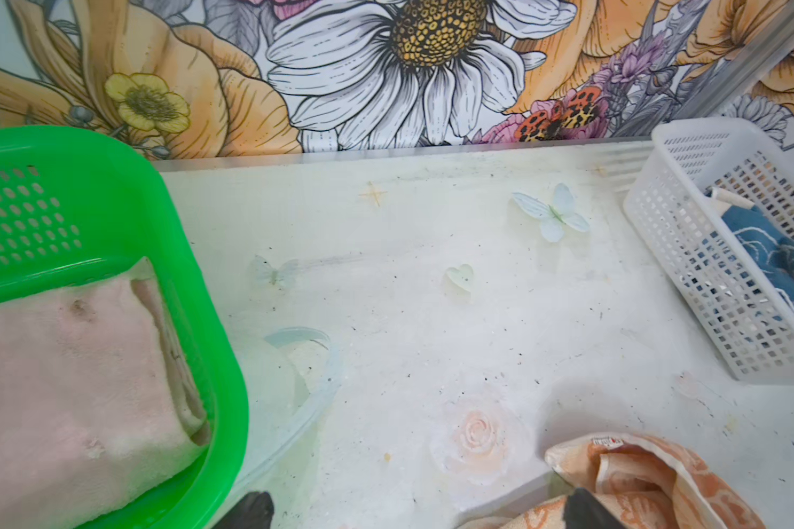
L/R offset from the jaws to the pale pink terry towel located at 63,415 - Left by 22.4 cm
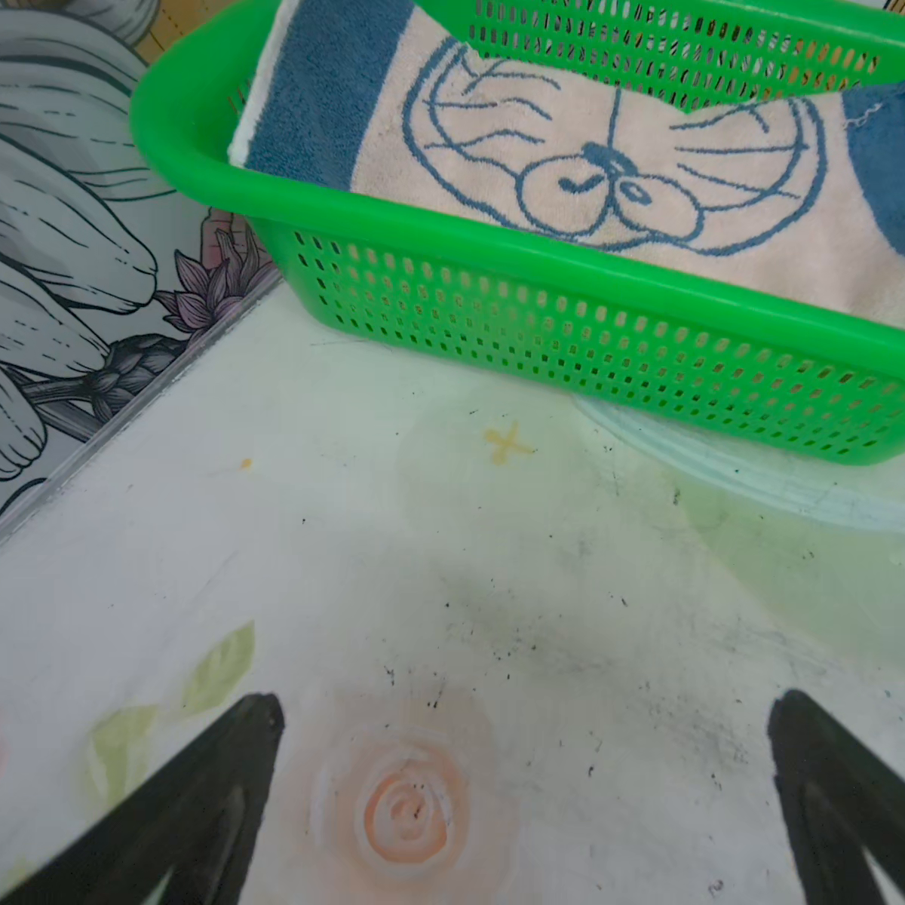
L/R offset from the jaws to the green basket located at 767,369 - Right by 8.9 cm
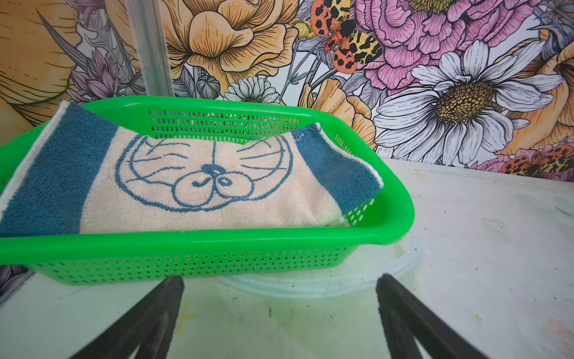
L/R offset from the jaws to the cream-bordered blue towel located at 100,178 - Left by 19.8 cm
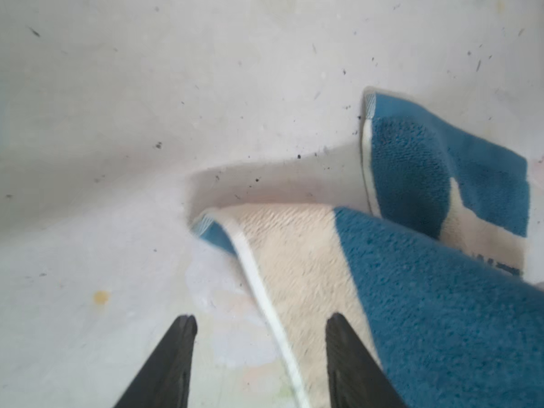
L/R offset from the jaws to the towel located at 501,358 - Right by 11.2 cm
